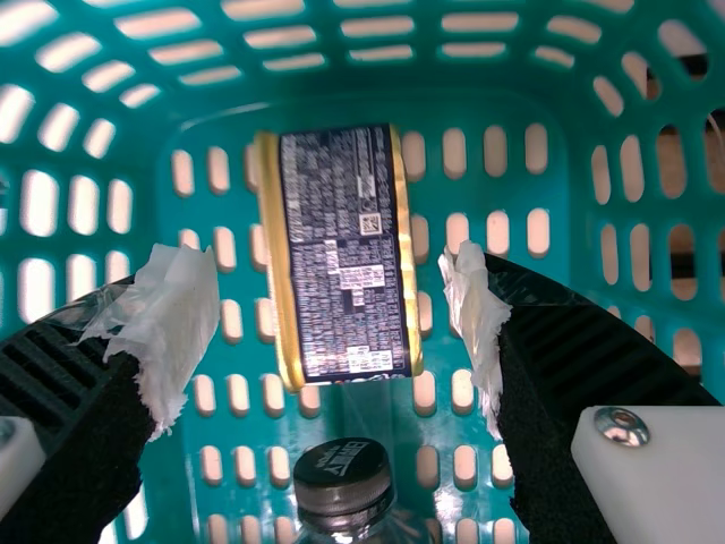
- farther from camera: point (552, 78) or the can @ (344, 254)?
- Point (552, 78) is farther.
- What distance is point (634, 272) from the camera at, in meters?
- Roughly 0.161 m.
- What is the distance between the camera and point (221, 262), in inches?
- It's 8.3 in away.
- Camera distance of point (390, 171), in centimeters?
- Its depth is about 15.0 cm.
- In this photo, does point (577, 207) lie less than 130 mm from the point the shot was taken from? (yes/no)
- No
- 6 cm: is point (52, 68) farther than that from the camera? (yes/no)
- Yes
